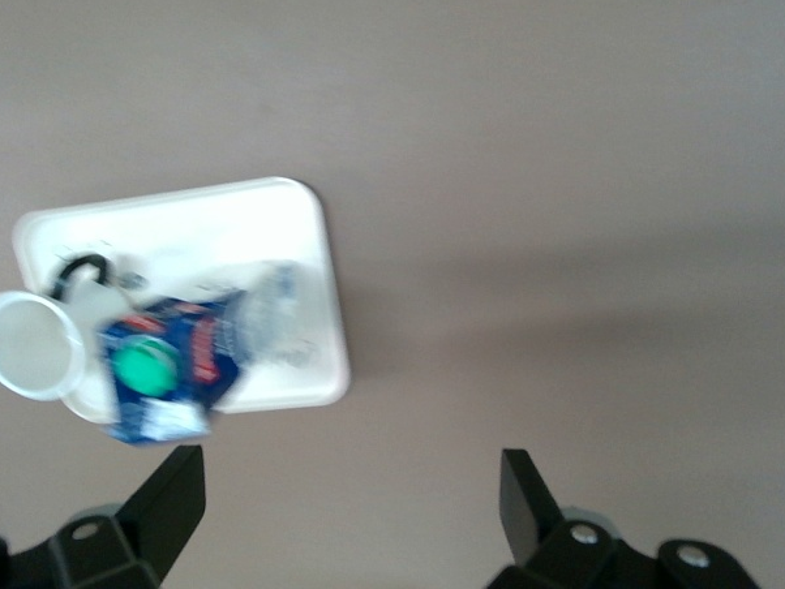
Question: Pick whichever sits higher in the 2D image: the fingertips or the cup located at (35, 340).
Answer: The cup located at (35, 340).

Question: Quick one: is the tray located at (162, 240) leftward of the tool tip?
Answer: Yes.

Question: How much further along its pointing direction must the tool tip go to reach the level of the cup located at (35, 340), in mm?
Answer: About 299 millimeters.

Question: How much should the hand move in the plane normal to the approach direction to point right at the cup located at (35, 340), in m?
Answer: Left by 0.314 meters / down by 0.033 meters.

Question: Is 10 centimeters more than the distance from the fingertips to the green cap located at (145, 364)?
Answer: No.

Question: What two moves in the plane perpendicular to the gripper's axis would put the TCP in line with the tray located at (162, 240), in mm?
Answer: Left by 207 millimeters / up by 58 millimeters.

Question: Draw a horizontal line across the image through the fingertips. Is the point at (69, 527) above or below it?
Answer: Below.

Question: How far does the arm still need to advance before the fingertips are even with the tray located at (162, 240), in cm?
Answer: About 33.3 centimeters.

